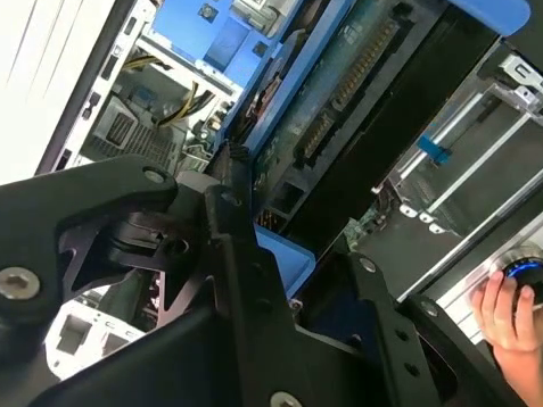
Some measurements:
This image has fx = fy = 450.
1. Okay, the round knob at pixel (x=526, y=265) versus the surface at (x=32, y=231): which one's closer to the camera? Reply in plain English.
The surface at (x=32, y=231) is closer to the camera.
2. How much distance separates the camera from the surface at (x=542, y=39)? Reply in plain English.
It's roughly 31.1 cm from the lens.
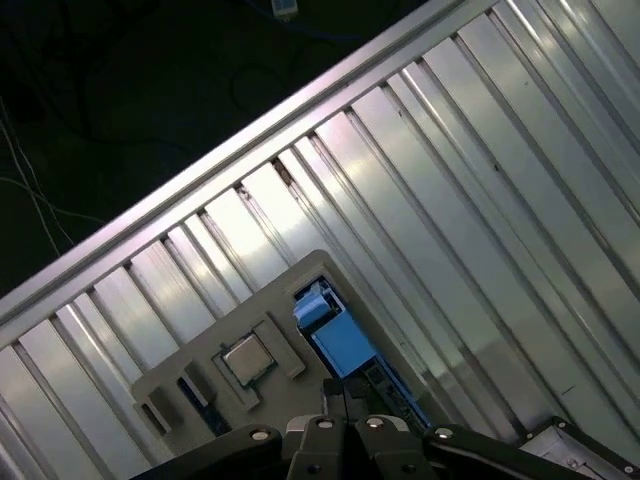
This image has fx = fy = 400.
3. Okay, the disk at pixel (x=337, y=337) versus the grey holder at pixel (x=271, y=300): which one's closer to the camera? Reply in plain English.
The disk is closer to the camera.
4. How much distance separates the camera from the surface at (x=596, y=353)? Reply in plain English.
It's roughly 35.5 cm from the lens.
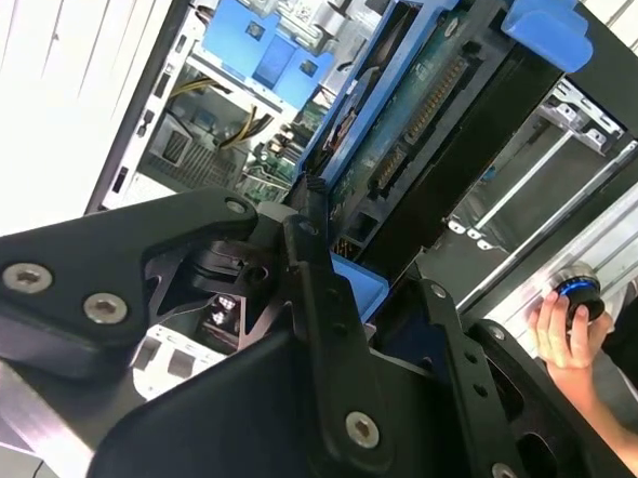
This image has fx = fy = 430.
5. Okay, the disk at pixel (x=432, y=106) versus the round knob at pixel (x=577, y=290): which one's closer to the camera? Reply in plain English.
The disk is closer to the camera.
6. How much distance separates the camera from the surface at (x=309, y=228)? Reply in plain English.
It's roughly 11.4 cm from the lens.
